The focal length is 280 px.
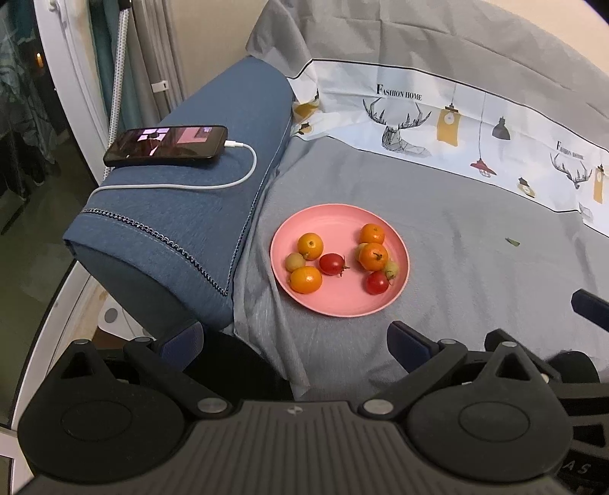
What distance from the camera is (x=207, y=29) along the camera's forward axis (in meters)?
0.73

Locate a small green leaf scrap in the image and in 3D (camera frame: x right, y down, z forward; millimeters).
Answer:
[512, 242], at (429, -24, 446)

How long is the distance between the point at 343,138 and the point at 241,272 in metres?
0.43

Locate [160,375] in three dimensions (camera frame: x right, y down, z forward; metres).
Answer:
(-0.040, 0.035, 0.071)

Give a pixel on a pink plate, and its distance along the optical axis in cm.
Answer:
(335, 225), 45.0 cm

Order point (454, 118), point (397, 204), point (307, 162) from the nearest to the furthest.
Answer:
point (397, 204)
point (307, 162)
point (454, 118)

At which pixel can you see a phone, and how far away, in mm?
(167,145), 312 mm

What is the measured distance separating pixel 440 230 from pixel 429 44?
49.9 centimetres

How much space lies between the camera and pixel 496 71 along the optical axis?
1.646 ft

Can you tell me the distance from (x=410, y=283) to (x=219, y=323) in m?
0.27

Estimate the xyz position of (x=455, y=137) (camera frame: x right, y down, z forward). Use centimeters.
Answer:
(42.5, -31.5, 63.1)

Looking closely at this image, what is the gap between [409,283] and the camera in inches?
15.68

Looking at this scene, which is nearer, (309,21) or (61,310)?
(309,21)

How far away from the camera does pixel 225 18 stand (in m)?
0.69

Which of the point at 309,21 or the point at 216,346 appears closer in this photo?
the point at 216,346

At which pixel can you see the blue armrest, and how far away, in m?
(183, 229), 0.274 m

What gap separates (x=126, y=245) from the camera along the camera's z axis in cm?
23.6

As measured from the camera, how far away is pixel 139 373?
75 millimetres

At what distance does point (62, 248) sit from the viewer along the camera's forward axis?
843 mm

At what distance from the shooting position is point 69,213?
0.89m

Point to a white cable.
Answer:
(229, 185)

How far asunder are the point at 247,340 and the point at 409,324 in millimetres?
216
